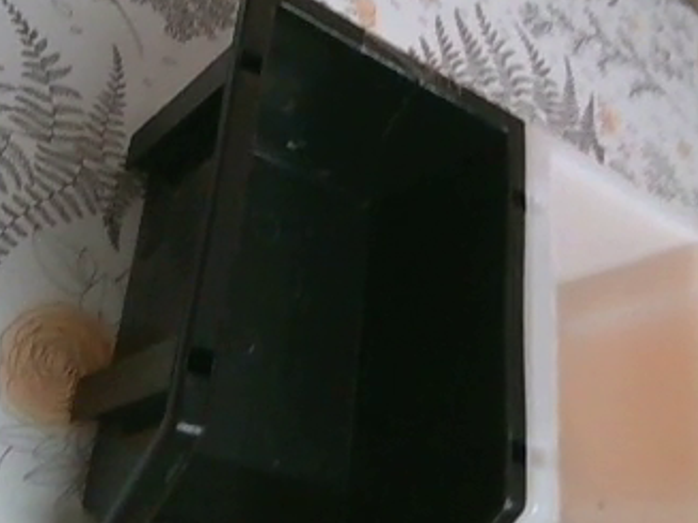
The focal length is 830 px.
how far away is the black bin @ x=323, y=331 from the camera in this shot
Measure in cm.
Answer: 32.1
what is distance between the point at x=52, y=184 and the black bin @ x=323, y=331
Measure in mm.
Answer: 115
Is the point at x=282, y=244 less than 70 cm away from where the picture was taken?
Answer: yes
